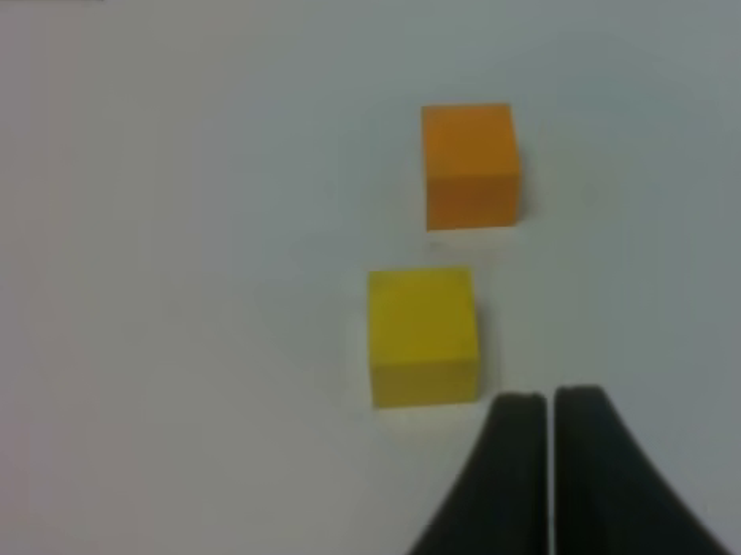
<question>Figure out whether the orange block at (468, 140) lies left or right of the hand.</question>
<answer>Left.</answer>
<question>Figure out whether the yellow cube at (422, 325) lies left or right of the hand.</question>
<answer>Left.</answer>
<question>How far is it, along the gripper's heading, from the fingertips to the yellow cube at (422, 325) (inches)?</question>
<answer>Around 8.5 in.</answer>
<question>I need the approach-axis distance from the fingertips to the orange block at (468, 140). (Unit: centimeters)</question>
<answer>Around 29.7 cm.</answer>
